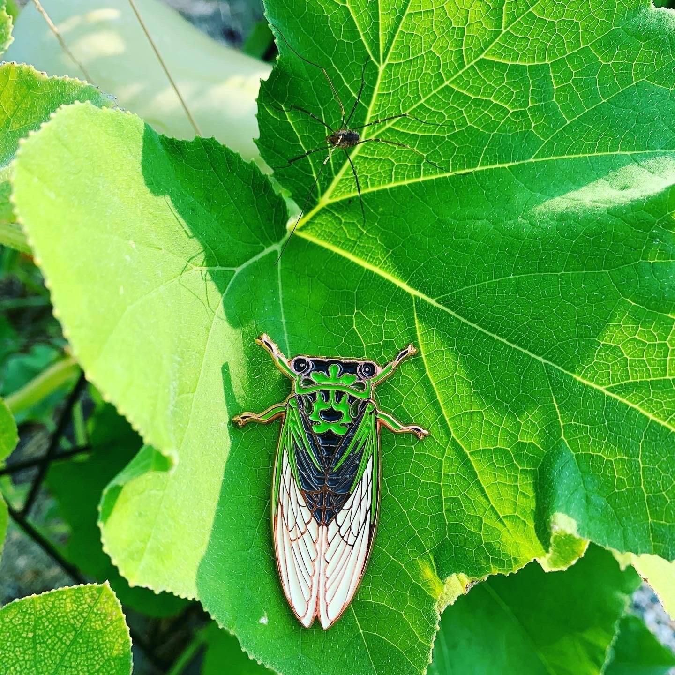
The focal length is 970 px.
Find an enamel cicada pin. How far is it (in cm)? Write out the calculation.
Pixel: (326, 476)
Edges: (322, 624), (334, 359)
Span in pixels = sqrt((334 - 322)^2 + (624 - 359)^2) = 265 px
Physical span ≈ 5.7 cm
Distance = focal length * physical span / span in pixels = 970 * 5.7 / 265 = 20.9 cm
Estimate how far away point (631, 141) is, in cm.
21.7
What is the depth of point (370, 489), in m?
0.211
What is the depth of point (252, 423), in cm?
21.2
